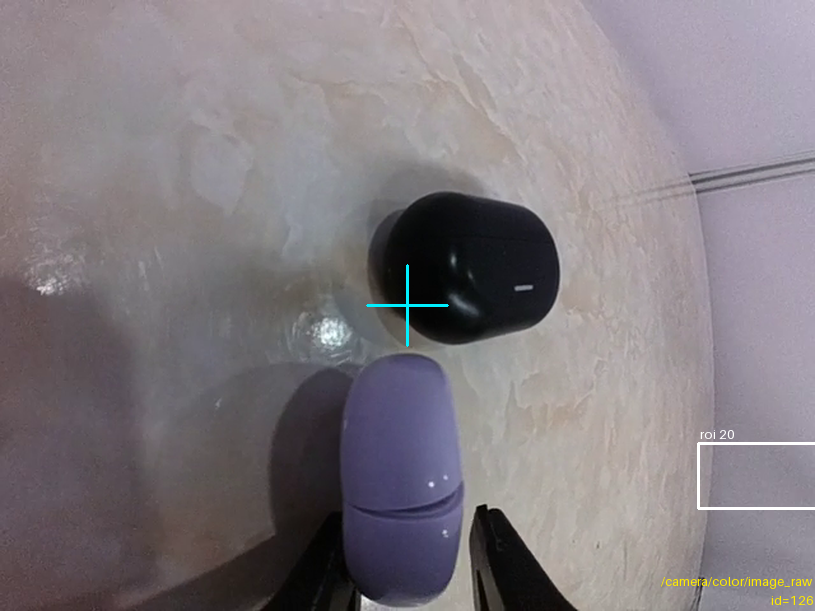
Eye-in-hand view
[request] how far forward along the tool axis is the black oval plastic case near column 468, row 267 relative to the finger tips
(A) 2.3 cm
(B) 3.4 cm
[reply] B
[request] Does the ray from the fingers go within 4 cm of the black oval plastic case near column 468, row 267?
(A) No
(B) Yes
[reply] A
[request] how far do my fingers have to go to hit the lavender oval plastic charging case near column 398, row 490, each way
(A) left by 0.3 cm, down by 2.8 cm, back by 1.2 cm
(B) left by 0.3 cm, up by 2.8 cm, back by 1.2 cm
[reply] B
